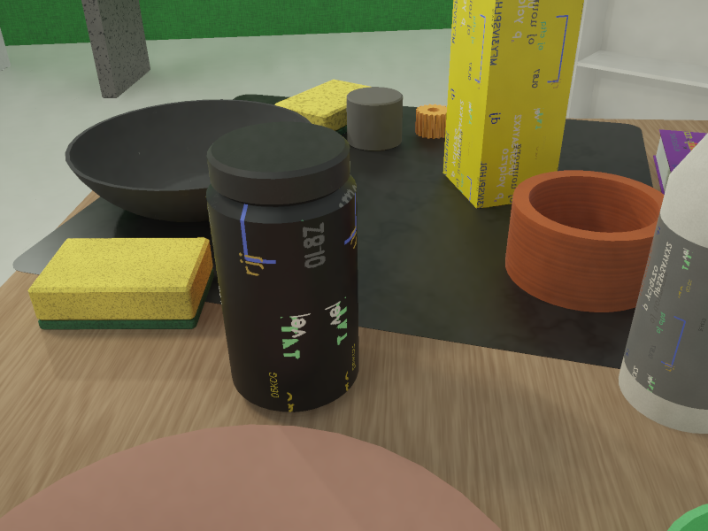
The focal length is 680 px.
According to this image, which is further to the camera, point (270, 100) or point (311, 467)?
point (270, 100)

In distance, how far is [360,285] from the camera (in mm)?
423

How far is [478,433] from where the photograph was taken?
0.316m

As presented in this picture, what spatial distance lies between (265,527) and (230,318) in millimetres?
91

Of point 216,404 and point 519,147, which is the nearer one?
point 216,404

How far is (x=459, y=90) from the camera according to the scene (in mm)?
505

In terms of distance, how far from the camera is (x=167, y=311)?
379 millimetres

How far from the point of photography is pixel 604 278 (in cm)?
38.2

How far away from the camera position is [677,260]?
283mm

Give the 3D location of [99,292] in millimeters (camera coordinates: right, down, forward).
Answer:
(-140, 15, 373)

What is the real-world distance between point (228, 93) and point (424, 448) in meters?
2.578

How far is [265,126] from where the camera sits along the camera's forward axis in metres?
0.304

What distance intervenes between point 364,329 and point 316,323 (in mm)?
91

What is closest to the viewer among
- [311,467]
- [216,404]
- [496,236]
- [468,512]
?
[468,512]

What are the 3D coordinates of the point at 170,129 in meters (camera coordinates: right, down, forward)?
(-0.157, -0.116, 0.577)

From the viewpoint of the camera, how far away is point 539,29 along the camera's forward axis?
44.7 cm

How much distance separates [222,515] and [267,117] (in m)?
0.377
